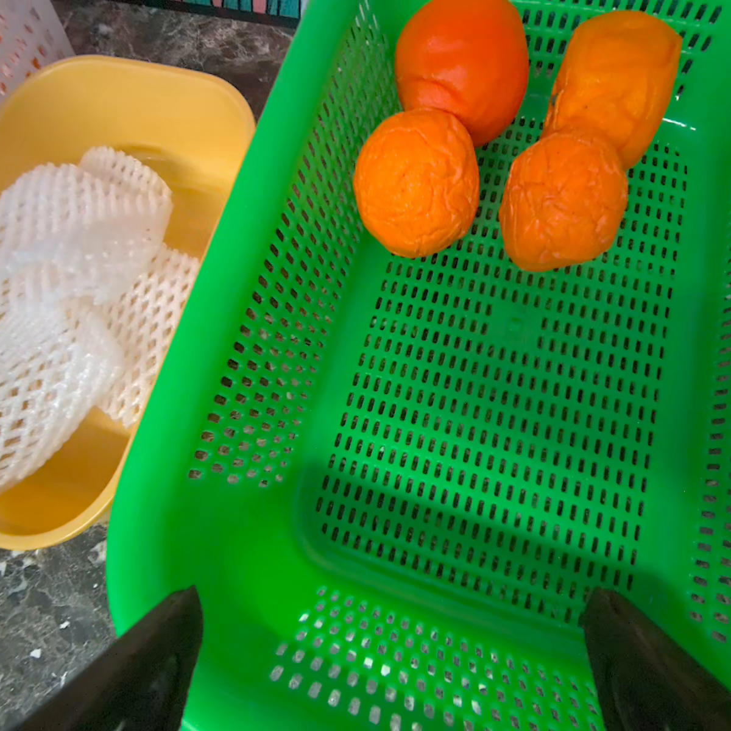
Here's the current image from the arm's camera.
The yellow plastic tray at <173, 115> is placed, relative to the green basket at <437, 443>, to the left in this shot.
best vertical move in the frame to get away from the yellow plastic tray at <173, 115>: down
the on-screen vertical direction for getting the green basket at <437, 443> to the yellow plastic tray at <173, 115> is up
